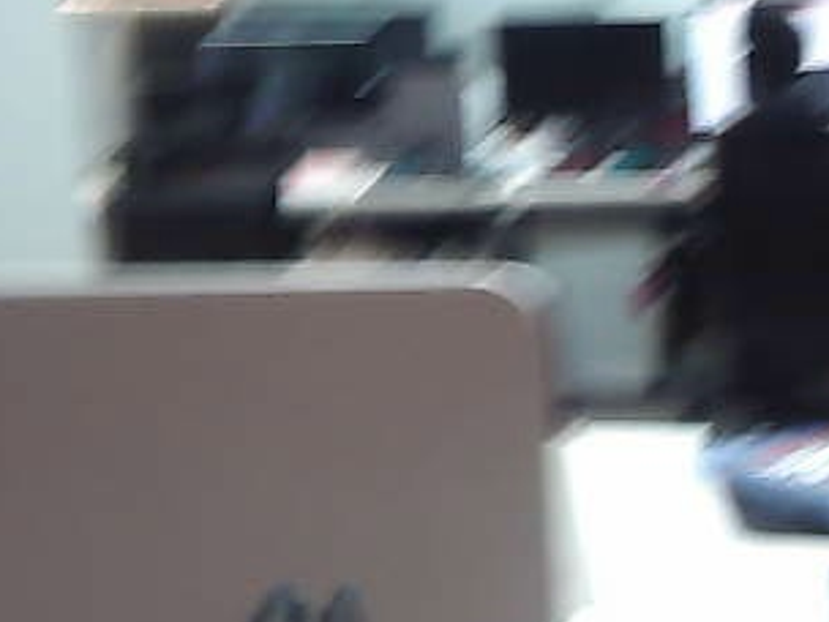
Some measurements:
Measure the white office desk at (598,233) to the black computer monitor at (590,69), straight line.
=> Approx. 533 millimeters.
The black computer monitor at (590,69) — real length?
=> Approx. 521 millimeters.
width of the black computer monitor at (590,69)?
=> Approx. 310 millimeters.
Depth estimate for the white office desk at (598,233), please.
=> Approx. 3995 millimeters.
